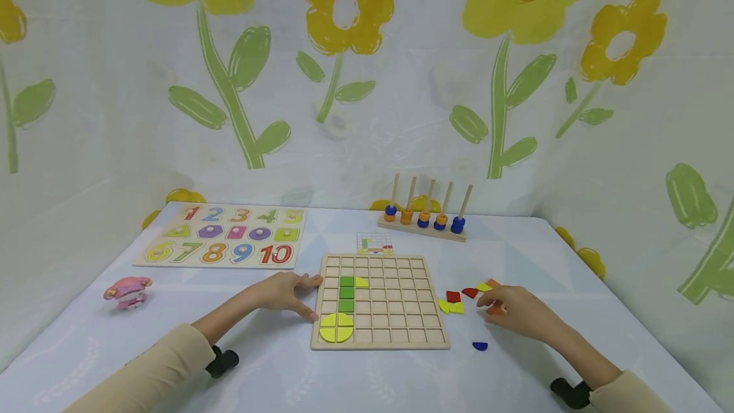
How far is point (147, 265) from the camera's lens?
1.919 ft

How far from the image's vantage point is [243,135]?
0.696 meters

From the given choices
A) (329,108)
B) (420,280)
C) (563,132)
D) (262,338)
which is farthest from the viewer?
(563,132)

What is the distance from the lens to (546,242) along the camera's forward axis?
2.406ft

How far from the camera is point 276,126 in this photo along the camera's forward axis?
2.266 ft

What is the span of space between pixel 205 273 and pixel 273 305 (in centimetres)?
21.2

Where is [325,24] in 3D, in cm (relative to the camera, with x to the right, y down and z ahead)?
(-8.0, -39.7, 58.3)

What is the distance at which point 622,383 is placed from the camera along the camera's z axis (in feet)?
1.164

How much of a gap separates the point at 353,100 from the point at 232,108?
26.7cm

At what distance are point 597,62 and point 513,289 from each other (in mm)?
609

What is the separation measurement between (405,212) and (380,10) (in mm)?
471

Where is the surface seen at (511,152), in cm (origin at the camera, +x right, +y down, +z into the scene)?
(36.9, -15.3, 75.3)

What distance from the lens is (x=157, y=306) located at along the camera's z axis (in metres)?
0.525

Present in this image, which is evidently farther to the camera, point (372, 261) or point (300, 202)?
point (300, 202)

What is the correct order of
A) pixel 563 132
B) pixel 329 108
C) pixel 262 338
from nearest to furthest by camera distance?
1. pixel 262 338
2. pixel 329 108
3. pixel 563 132

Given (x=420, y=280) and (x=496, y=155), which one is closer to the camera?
(x=420, y=280)

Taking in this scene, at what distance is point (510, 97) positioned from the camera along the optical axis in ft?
2.221

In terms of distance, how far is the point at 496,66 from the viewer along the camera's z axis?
25.50 inches

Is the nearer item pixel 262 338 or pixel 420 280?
pixel 262 338

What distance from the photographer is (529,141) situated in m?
0.742

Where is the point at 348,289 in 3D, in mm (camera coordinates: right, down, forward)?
(-33, 172, 570)

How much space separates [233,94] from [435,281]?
0.601m

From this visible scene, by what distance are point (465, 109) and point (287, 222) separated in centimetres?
51.4
